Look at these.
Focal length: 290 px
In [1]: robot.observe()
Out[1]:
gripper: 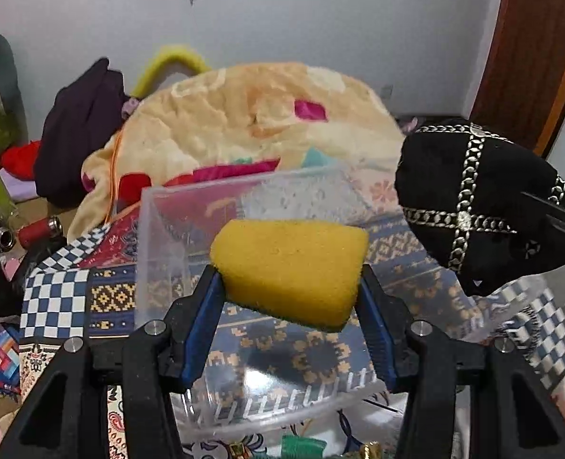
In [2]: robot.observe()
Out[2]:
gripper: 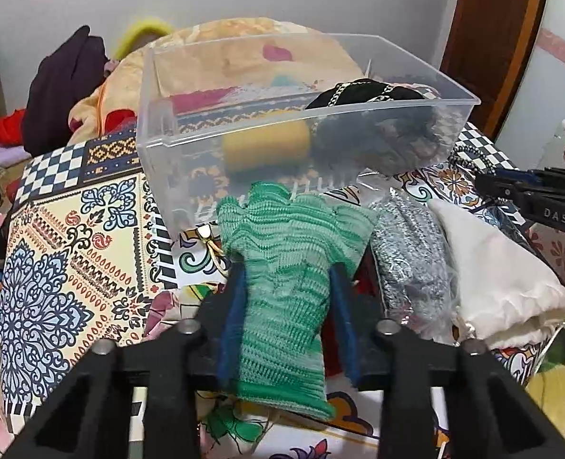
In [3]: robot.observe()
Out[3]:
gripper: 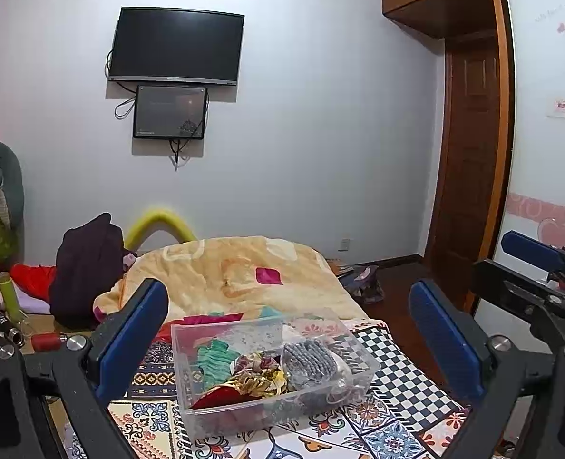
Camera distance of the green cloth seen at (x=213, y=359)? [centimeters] 35
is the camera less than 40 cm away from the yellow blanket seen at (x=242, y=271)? No
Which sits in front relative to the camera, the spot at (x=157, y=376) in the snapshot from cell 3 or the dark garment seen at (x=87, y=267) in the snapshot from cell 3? spot at (x=157, y=376) in the snapshot from cell 3
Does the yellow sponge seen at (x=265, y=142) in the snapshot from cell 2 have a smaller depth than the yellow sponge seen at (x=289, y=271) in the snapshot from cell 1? No
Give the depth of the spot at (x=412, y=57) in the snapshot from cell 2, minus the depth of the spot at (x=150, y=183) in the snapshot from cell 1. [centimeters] -28
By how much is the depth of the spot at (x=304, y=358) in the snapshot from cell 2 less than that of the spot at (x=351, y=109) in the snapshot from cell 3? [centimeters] 174
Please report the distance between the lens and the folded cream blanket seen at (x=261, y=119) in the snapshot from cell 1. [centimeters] 63
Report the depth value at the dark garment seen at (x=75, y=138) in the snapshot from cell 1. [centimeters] 56
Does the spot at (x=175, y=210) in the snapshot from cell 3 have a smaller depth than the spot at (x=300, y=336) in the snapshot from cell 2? No
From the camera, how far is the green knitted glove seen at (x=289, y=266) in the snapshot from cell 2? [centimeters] 12
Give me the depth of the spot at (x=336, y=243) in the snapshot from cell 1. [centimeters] 11
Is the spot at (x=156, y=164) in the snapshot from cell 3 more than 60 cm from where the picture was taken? Yes
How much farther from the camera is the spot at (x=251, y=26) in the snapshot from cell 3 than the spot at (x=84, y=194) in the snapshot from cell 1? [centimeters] 83
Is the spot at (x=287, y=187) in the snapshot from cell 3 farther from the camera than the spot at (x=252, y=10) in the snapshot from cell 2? Yes
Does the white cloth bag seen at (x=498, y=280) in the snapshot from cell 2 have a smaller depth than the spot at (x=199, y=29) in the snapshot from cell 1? Yes
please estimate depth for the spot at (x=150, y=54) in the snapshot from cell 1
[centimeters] 113
